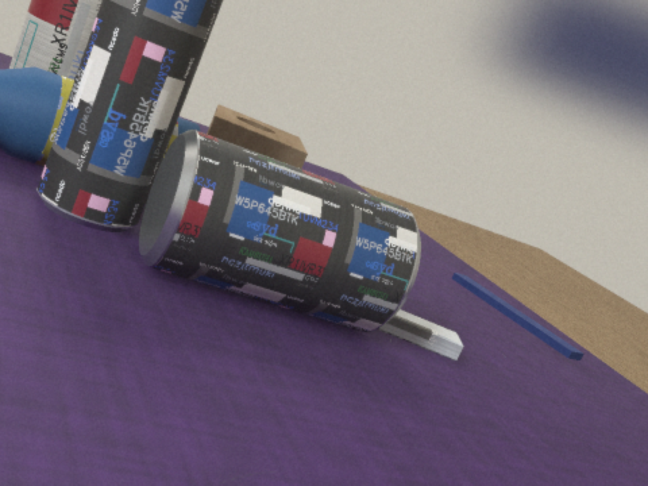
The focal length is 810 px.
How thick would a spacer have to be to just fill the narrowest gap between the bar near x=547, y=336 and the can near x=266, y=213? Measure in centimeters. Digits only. 19.0
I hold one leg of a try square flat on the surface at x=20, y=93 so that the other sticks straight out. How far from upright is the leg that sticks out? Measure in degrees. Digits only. 60
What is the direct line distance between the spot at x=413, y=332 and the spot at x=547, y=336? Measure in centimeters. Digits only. 17.4
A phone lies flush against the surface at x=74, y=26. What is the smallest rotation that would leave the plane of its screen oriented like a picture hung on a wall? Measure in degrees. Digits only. 0
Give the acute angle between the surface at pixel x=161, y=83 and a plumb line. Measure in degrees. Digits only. 0
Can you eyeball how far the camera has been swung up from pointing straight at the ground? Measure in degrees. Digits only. 78
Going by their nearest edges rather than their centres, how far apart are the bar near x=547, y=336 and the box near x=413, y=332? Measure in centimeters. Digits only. 13.6
